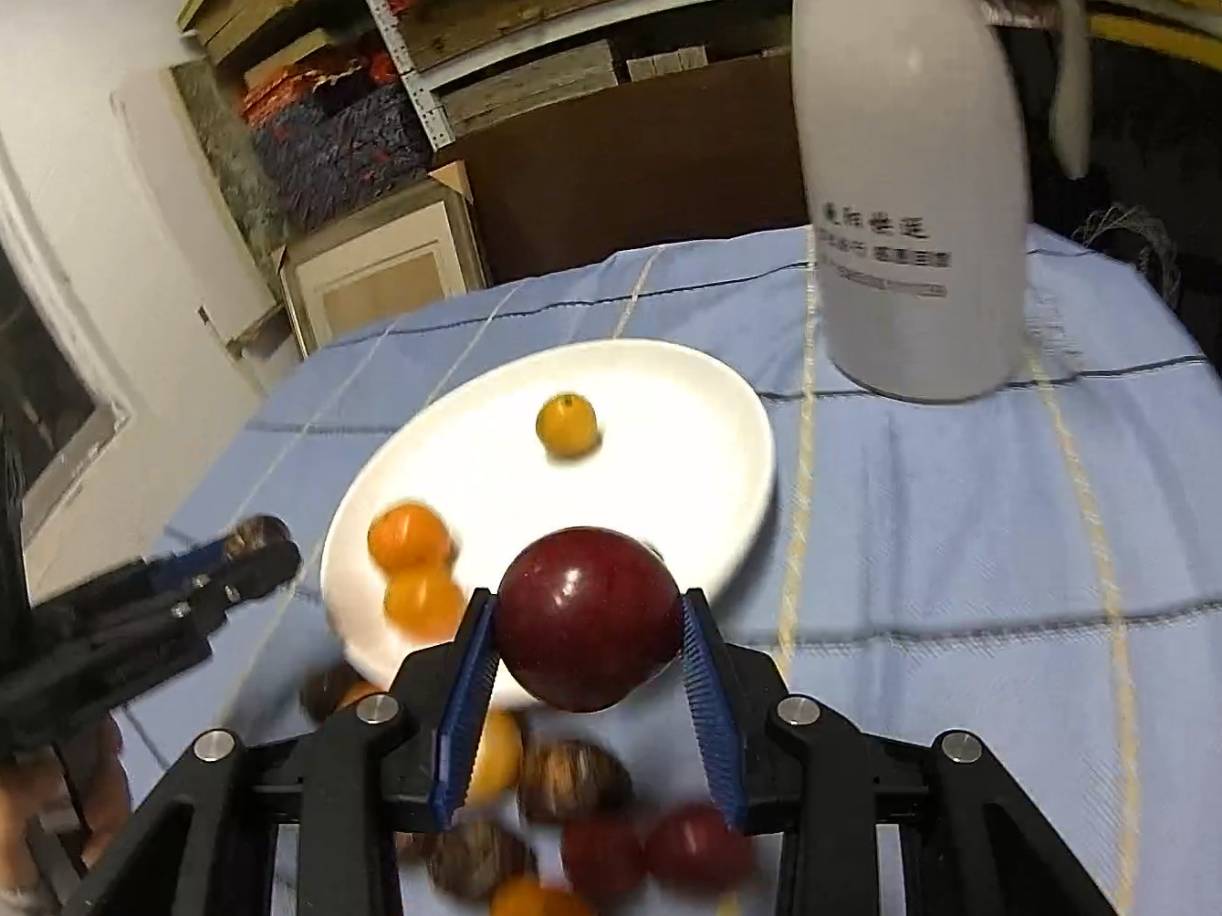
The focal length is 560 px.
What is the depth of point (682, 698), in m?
0.214
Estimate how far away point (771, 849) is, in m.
0.155
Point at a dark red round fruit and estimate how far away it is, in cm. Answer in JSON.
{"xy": [587, 629], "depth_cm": 10.3}
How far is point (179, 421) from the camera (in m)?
1.148
